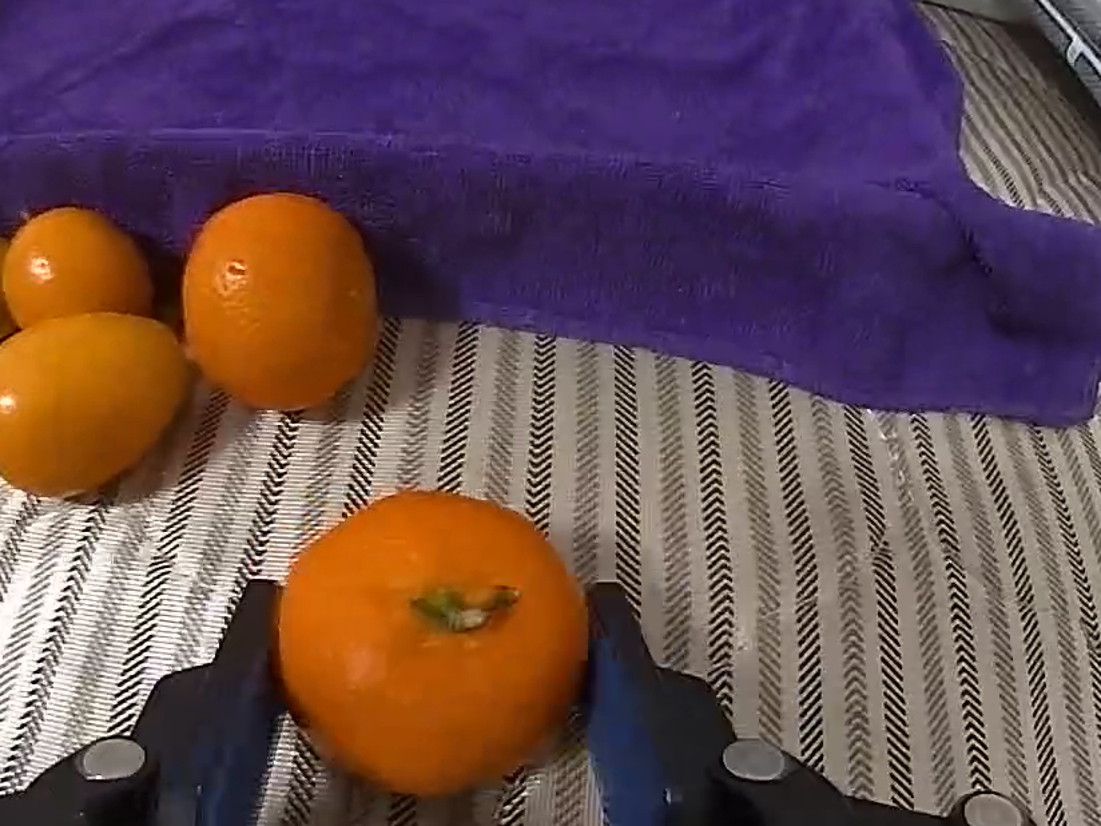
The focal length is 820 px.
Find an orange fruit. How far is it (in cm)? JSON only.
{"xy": [428, 620], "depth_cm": 9.5}
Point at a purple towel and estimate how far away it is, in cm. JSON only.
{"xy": [584, 102], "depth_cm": 21.0}
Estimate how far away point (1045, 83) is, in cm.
24.5
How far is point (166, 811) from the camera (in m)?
0.071
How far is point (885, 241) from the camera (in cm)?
13.3
